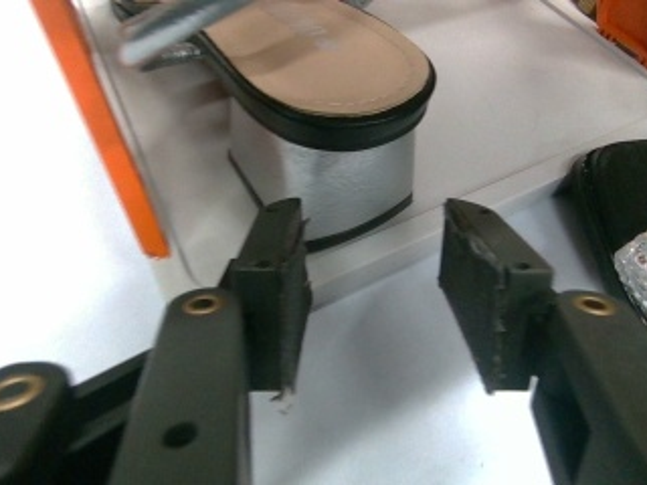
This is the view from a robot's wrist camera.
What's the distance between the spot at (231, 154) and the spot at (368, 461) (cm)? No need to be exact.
~11 centimetres
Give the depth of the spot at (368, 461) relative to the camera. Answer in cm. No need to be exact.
~12 centimetres
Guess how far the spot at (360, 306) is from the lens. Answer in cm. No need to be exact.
~14 centimetres
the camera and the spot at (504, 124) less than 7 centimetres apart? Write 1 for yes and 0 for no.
0
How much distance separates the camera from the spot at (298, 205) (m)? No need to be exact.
~0.12 metres
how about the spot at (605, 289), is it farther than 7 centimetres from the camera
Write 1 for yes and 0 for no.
1
